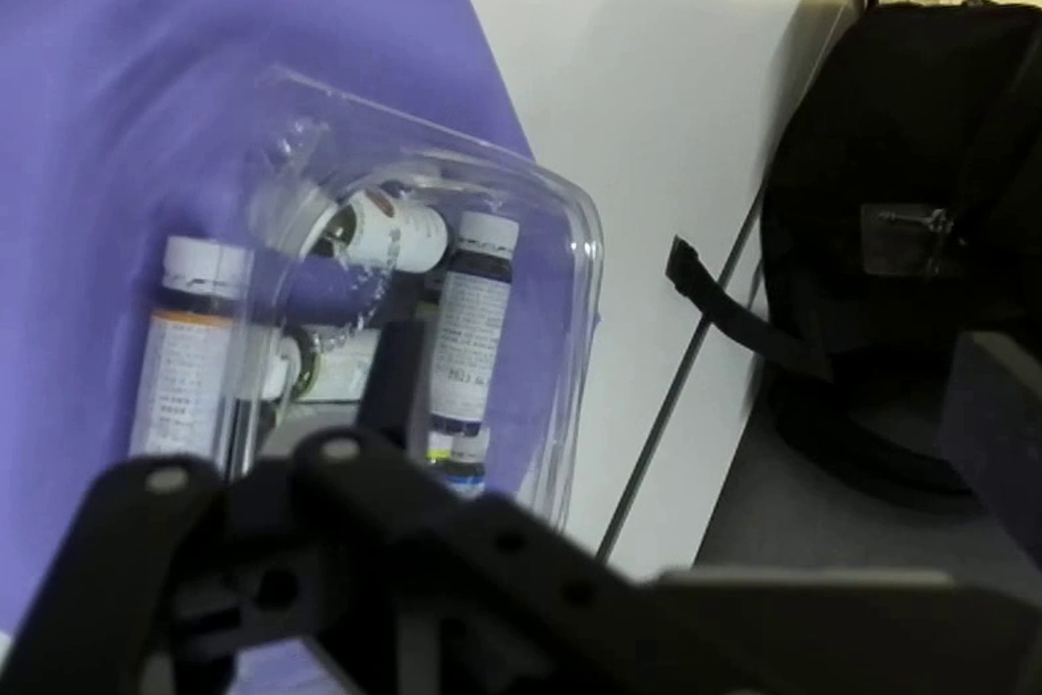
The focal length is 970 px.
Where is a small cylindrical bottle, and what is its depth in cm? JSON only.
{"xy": [205, 265], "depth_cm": 26.1}
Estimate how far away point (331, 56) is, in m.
0.32
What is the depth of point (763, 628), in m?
0.09
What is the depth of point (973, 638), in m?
0.09
